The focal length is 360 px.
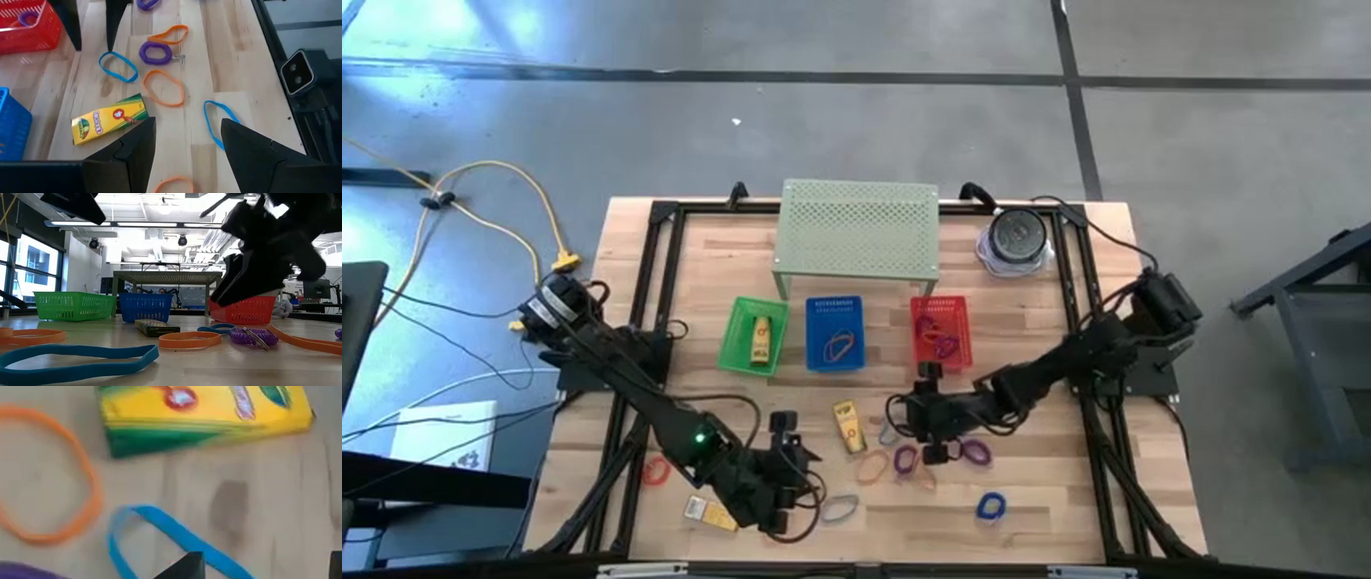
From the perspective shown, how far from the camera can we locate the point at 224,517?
0.506 feet

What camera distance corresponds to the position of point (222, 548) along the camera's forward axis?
14.7cm

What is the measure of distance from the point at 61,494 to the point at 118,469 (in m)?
0.025

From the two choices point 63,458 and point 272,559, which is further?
point 63,458

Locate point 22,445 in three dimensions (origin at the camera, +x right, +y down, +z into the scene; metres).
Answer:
(-0.063, -0.016, 0.172)

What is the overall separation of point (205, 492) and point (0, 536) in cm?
8.2

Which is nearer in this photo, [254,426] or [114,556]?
[114,556]

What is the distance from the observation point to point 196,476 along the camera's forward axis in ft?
0.538

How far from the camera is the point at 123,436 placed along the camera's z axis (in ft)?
0.531

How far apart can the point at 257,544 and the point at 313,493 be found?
0.126ft

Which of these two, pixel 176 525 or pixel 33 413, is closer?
pixel 176 525

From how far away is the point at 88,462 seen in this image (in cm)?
16.6

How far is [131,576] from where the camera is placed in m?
0.140

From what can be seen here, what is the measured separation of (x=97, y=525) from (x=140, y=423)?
47 mm

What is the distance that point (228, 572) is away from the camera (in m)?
0.141

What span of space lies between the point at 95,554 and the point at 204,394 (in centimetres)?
8.6

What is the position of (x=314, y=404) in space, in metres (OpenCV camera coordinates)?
(0.077, -0.042, 0.186)

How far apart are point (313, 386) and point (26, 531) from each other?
0.520 feet

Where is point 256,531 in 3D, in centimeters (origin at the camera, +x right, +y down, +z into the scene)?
(3.7, 2.1, 15.1)

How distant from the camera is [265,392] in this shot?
17.2 centimetres

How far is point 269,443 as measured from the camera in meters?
0.173
